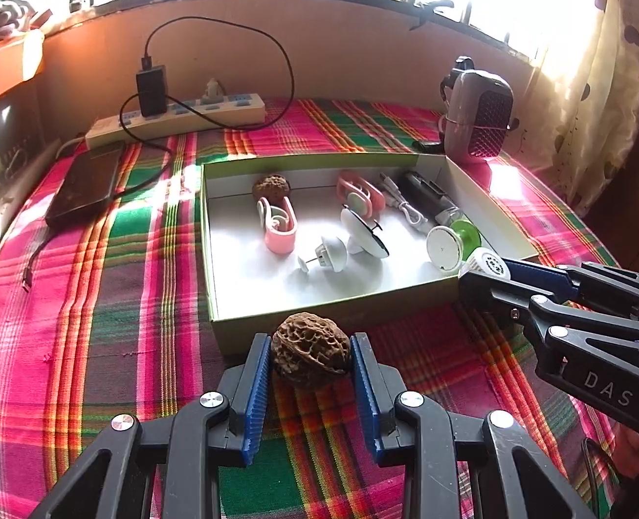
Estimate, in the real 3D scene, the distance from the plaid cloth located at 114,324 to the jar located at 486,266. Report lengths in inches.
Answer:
8.5 inches.
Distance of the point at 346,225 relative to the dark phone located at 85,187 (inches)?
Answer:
10.0 inches.
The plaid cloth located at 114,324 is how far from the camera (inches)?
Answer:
6.0 inches.
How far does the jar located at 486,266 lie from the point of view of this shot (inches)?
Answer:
5.6 inches.
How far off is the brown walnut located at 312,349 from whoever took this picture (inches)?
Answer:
4.1 inches.
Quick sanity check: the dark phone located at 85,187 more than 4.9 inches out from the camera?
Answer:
Yes.
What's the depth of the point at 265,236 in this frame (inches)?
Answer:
8.1 inches.
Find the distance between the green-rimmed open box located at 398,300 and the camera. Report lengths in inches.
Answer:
6.2 inches.
